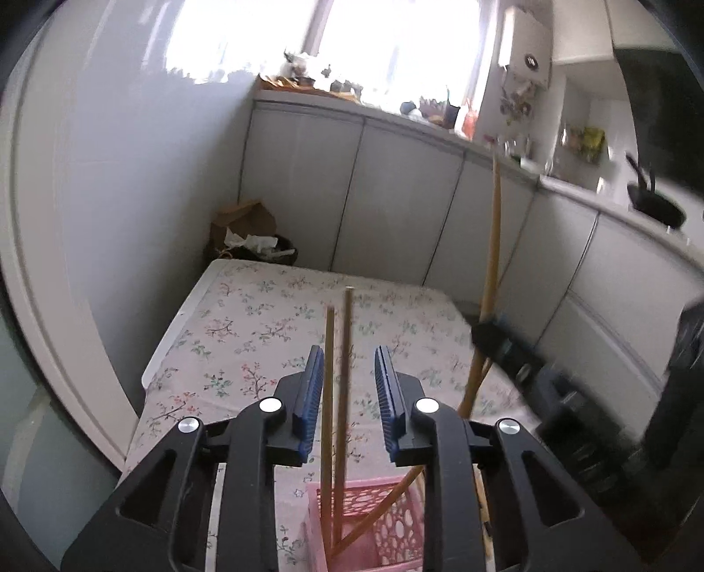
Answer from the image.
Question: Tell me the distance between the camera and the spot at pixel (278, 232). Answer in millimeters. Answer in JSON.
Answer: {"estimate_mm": 980}

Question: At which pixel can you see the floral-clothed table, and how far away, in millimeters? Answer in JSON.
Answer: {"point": [247, 325], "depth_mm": 414}

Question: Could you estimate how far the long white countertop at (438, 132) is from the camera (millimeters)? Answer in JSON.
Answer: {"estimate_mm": 827}

